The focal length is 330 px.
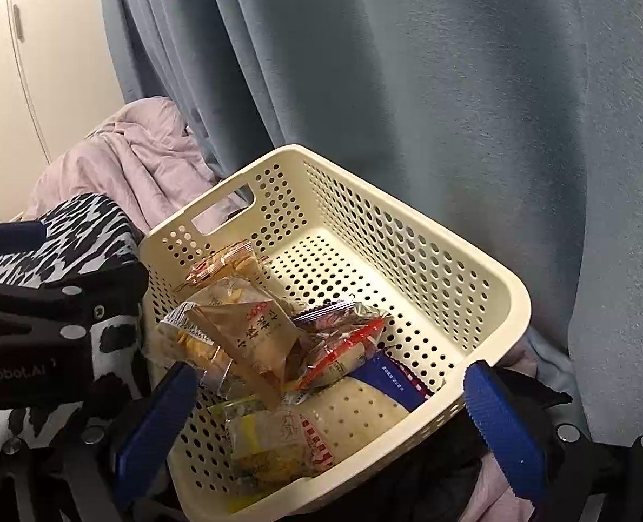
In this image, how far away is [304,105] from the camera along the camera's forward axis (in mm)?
312

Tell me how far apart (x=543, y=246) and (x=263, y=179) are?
0.880ft

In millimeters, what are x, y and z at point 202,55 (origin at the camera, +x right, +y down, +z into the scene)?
(-149, -257, 338)

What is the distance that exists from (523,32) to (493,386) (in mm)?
178

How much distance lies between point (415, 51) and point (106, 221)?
0.295 metres

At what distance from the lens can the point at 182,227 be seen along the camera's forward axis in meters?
0.322

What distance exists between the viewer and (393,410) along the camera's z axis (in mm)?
172

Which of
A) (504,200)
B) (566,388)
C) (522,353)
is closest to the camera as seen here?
(504,200)

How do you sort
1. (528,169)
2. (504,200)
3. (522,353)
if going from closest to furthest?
(528,169) → (504,200) → (522,353)

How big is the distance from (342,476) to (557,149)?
0.682 feet

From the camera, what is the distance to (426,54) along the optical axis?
0.176 meters

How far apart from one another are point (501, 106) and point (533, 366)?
0.257m

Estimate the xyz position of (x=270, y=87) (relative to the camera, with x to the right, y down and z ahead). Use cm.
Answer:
(-5.3, -17.8, 30.7)

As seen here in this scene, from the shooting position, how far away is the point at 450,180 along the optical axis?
0.223m

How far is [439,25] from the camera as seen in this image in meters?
0.153

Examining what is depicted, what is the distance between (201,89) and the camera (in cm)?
36.8

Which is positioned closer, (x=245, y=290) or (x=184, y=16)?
(x=245, y=290)

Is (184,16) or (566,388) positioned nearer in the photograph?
(566,388)

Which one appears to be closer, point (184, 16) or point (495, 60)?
point (495, 60)

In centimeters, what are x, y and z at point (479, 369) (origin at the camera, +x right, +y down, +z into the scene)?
(5.2, 3.5, 9.6)

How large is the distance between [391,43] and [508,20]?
9.7 centimetres

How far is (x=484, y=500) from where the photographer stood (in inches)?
6.35

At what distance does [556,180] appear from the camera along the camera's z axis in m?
0.165
